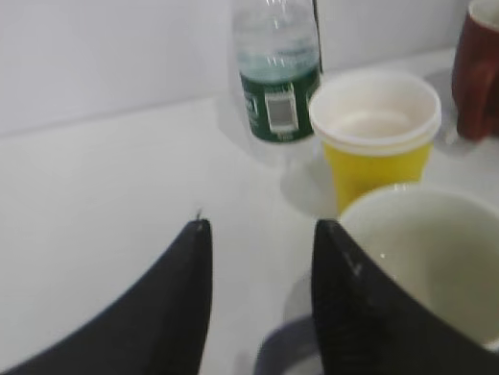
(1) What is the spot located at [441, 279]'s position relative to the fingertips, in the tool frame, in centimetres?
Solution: right 8.8 centimetres, then down 7.1 centimetres, then forward 8.6 centimetres
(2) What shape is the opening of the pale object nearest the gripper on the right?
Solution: Round
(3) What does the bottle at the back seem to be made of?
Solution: It seems to be made of clear plastic.
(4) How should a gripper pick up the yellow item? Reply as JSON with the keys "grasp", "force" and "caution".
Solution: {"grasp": "close the fingers around opposite sides, or pinch the rim", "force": "gentle", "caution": "keep it upright and avoid bumping the things next to it"}
